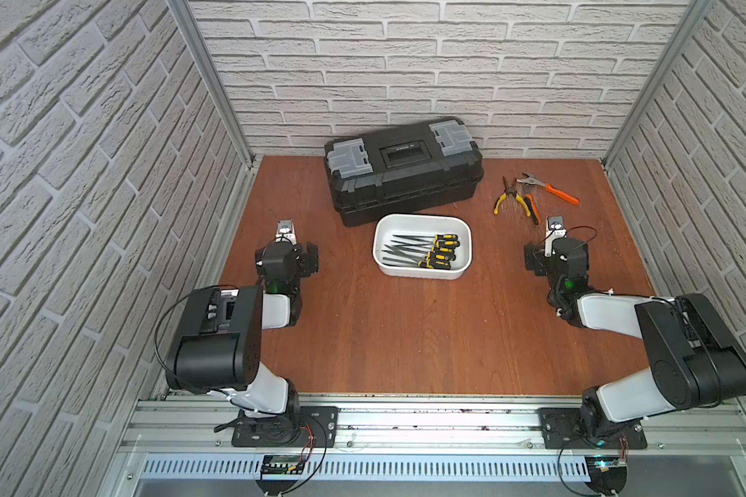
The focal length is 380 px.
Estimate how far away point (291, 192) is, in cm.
115.1
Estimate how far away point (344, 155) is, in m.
0.993
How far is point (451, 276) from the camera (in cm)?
94.3
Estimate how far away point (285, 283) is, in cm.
74.2
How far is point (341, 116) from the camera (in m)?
1.148
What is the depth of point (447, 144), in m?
1.020
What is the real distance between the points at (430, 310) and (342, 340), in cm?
21.6
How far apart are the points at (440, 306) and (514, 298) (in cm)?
18.8
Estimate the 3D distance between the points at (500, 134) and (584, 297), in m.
0.648
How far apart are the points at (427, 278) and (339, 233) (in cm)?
27.9
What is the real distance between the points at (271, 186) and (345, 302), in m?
0.470
